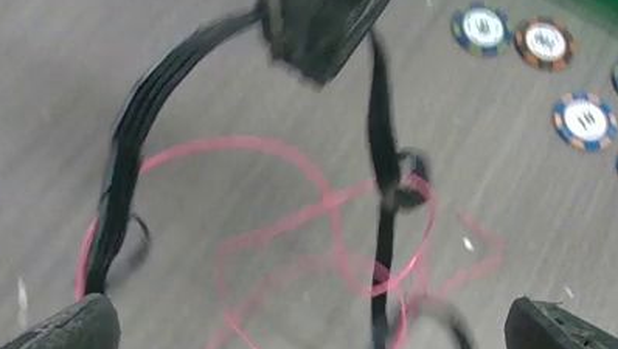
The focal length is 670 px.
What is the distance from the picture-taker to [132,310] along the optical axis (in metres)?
0.348

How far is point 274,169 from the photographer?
391 millimetres

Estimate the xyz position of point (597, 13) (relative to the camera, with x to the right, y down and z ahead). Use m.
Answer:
(0.198, -0.110, 0.461)

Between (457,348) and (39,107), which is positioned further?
(39,107)

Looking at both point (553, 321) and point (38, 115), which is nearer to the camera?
point (553, 321)

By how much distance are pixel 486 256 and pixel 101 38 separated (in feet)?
0.879

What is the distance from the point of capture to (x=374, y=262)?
36.4 cm

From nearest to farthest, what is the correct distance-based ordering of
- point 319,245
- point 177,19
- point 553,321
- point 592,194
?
point 553,321
point 319,245
point 592,194
point 177,19

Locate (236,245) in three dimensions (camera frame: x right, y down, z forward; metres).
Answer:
(-0.039, 0.040, 0.368)

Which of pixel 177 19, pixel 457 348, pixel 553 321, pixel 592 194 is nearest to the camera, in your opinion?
pixel 553 321

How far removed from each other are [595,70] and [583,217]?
0.109m

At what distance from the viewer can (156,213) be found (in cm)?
37.4

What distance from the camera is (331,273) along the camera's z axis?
1.194 ft

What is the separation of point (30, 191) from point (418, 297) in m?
0.221

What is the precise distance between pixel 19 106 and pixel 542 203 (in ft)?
1.023

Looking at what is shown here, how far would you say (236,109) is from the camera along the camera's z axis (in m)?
0.409

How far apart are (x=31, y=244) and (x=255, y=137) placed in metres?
0.136

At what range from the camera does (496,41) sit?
1.450 feet

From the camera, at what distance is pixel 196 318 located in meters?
0.348

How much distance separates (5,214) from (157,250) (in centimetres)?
8.5

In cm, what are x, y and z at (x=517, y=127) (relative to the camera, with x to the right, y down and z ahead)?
(13.0, -2.8, 41.4)

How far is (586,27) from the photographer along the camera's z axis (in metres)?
0.455

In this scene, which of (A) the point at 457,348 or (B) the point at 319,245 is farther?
(B) the point at 319,245
